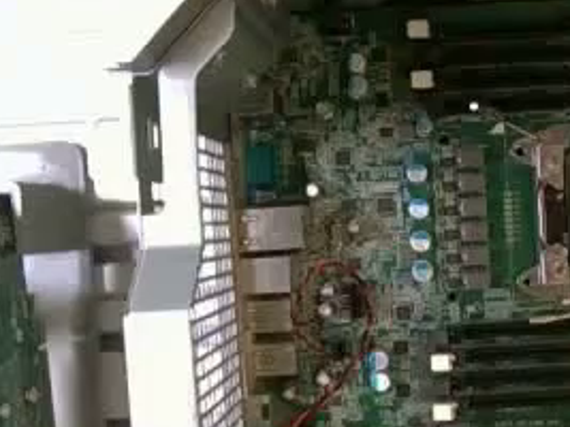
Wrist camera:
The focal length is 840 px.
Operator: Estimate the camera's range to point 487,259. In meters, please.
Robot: 0.348 m
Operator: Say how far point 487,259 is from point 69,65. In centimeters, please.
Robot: 20.4 cm
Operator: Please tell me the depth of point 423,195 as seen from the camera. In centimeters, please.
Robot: 35.8 cm
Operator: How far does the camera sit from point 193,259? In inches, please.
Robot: 9.0 in
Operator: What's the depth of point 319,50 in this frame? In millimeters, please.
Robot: 368 mm
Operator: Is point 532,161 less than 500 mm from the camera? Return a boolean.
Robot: true
